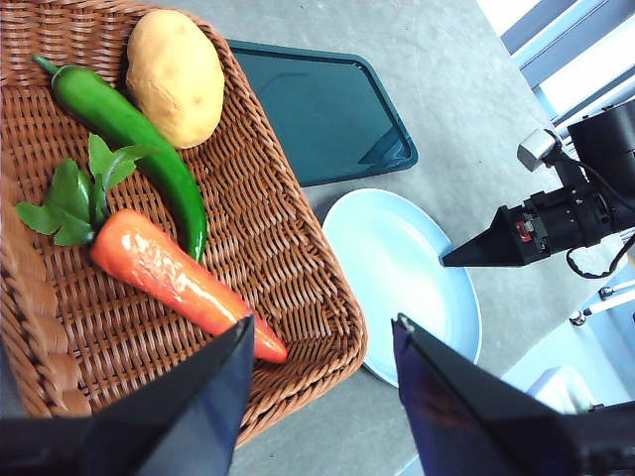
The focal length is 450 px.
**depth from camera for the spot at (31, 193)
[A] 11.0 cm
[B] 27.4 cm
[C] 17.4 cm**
B

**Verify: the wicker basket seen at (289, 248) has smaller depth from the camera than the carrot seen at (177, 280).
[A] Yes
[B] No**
B

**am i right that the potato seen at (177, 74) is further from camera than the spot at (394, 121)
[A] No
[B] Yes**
A

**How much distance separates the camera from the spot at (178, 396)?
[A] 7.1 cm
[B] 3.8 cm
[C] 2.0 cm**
A

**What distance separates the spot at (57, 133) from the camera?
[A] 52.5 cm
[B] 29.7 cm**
B

